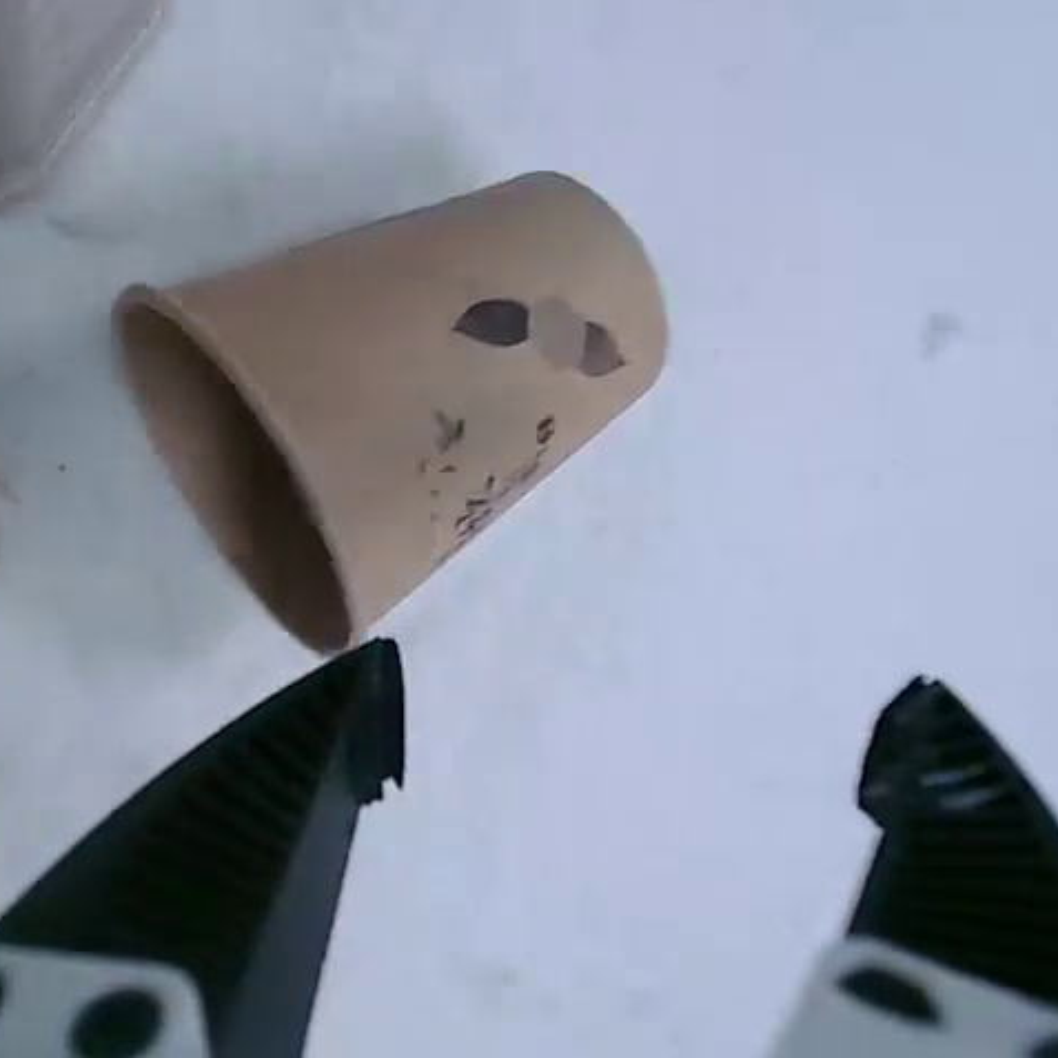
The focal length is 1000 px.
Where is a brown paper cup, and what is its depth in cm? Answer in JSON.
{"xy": [358, 393], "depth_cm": 14.5}
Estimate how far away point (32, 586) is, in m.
0.198
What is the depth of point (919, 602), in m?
0.280
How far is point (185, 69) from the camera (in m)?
0.209
